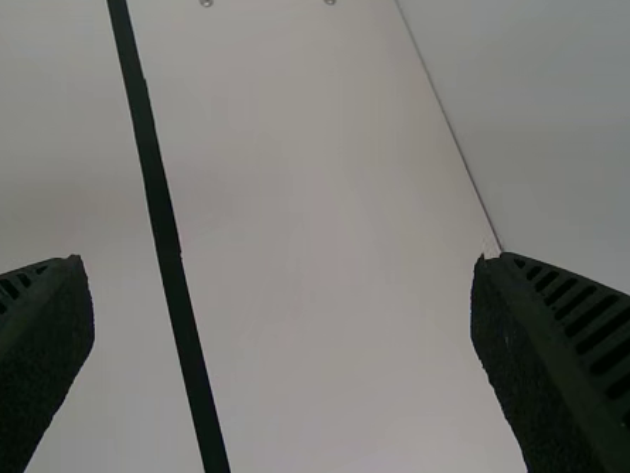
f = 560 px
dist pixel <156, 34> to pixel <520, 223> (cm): 40
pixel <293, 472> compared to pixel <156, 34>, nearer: pixel <293, 472>
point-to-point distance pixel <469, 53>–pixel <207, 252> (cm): 32
